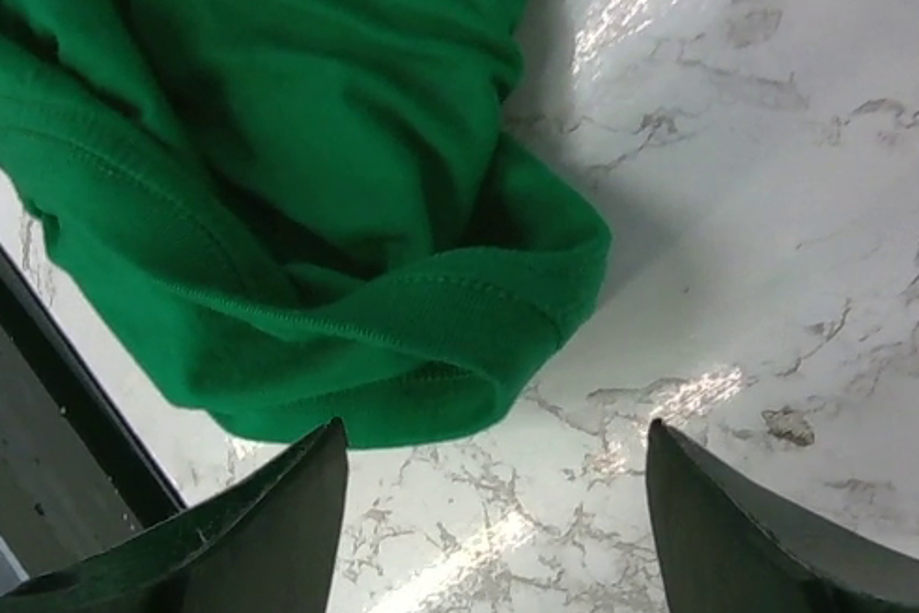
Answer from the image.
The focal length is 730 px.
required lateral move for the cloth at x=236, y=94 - Left.
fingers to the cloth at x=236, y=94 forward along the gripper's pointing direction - 7 centimeters.
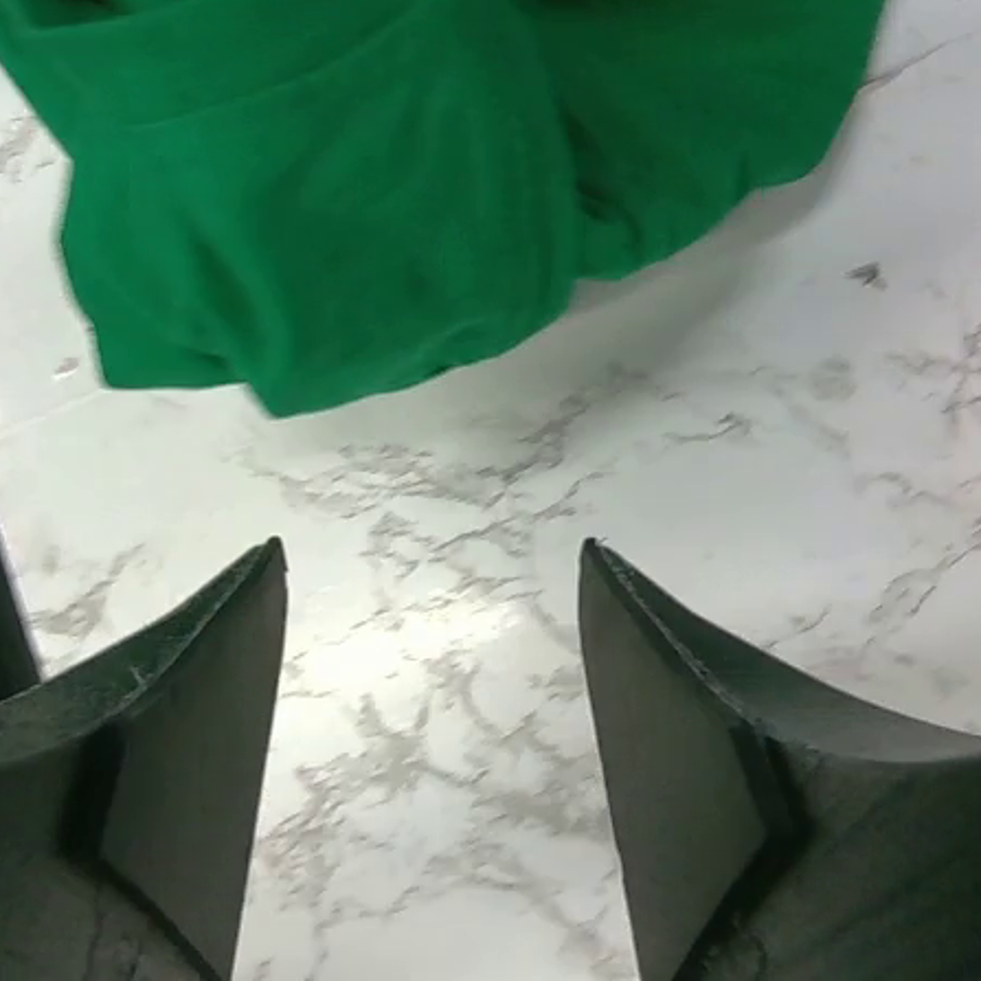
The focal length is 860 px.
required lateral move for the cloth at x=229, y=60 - Left.
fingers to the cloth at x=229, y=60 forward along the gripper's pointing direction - 7 centimeters.
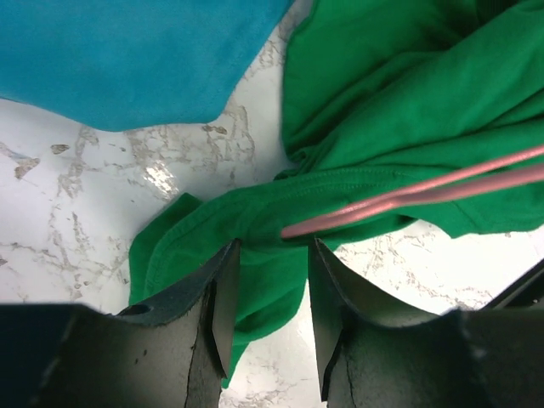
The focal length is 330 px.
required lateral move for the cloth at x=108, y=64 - Left.
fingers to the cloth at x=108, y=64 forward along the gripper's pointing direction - 8 centimeters.
